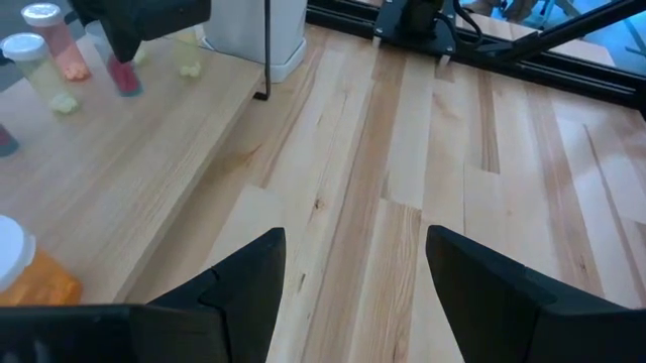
Determine the left-right offset of the white cap at (16, 241) from the fingertips. Use m. 0.155 metres to the left or so.
Determine the left-right offset of the bottle at (43, 16) from the fingertips. Use m. 0.237 metres to the left or so.
How far ahead of your fingertips is the white cap at (16, 241), counting only the way the gripper faces (m)? The white cap at (16, 241): 0.037 metres.
vertical offset, wrist-cam image, gripper line to the white cap at (16, 241)
Use m. Estimate: 0.022 metres down.
find the forward offset of the bottle at (43, 16) from the fingertips along the tool axis
Use m. 0.193 metres along the approach axis.
In the image, to point at the bottle at (43, 16), up or down for the end effector? Move up in the image.
